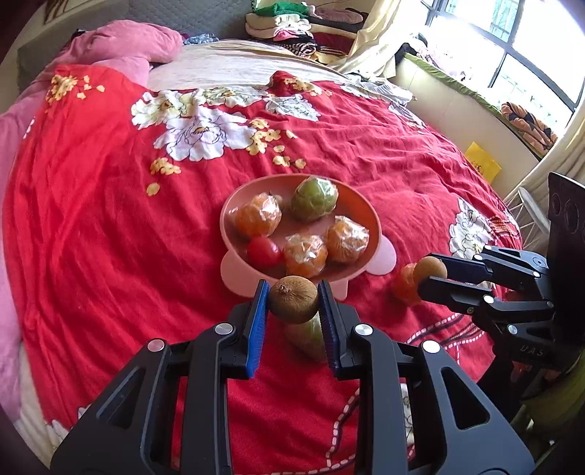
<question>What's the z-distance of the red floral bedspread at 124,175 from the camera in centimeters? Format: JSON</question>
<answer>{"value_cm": 21.5}</answer>
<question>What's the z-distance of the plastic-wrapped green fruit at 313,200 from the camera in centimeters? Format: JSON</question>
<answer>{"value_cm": 21.5}</answer>
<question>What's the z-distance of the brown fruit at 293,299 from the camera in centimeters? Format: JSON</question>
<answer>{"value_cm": 10.6}</answer>
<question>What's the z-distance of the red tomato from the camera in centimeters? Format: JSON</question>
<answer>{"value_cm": 18.1}</answer>
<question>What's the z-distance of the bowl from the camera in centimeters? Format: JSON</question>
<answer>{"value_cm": 16.6}</answer>
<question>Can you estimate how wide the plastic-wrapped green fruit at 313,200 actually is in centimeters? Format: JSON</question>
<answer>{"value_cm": 4.4}</answer>
